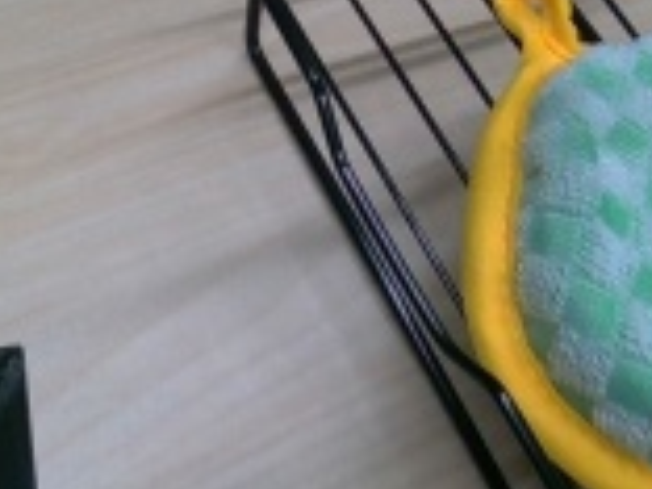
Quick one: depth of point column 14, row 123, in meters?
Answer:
0.247m
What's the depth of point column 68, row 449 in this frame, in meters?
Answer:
0.203m
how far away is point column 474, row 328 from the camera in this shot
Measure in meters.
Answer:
0.185m
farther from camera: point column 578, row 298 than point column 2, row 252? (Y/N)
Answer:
N
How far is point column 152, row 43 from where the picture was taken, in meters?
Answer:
0.268m
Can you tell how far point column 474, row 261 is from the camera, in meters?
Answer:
0.191m
